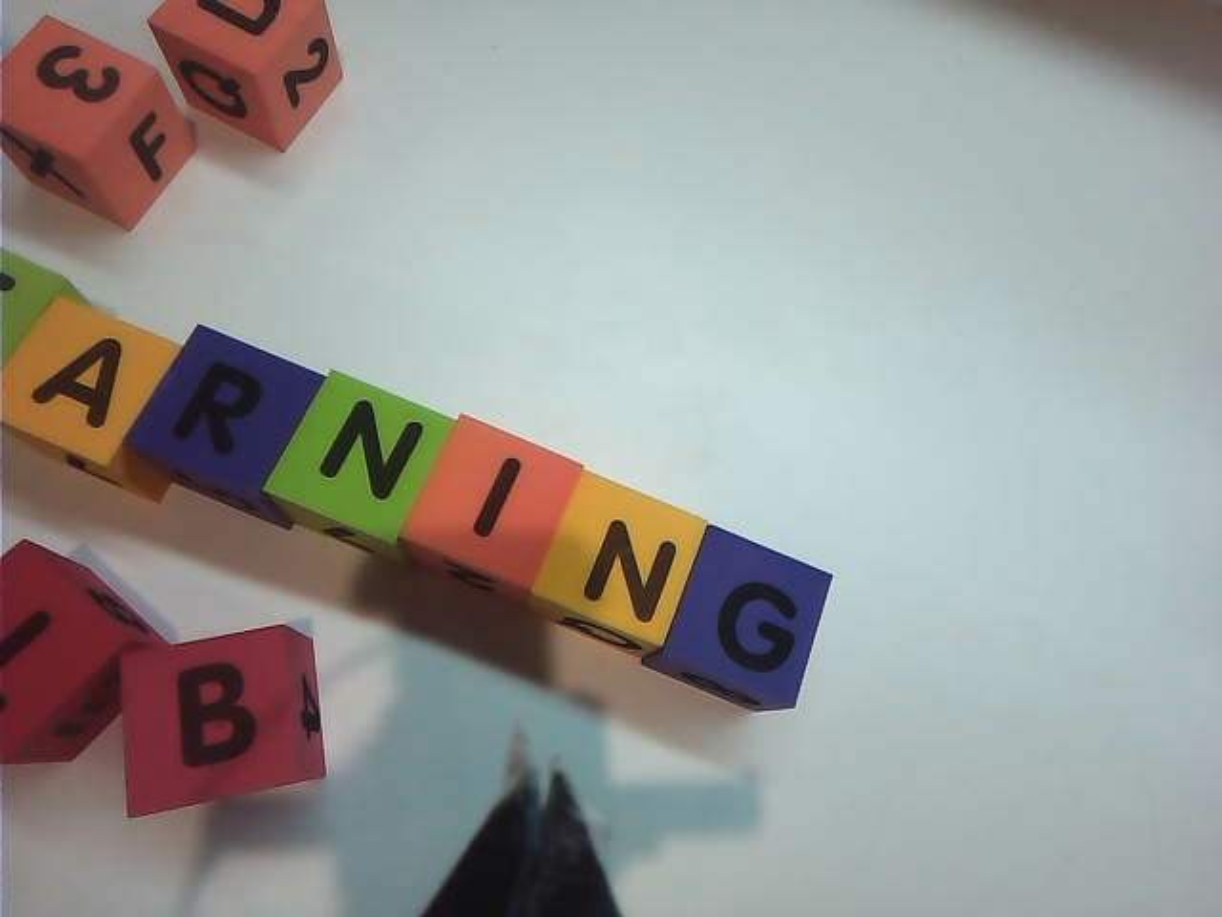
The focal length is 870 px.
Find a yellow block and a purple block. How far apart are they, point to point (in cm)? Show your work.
Yellow block: pixel (613, 577), depth ≈ 30.7 cm
Purple block: pixel (739, 639), depth ≈ 30.7 cm
Offset in the image plane ≈ 4.9 cm
Depth offset = 30.7 − 30.7 = 0.0 cm
Total distance = √(offset in the image plane² + depth offset²) = √(4.9² + 0.0²) = 4.9 cm
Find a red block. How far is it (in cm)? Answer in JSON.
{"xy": [65, 625], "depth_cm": 27.5}
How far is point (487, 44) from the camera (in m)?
0.427
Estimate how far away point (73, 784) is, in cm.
30.8
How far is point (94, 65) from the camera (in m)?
0.336
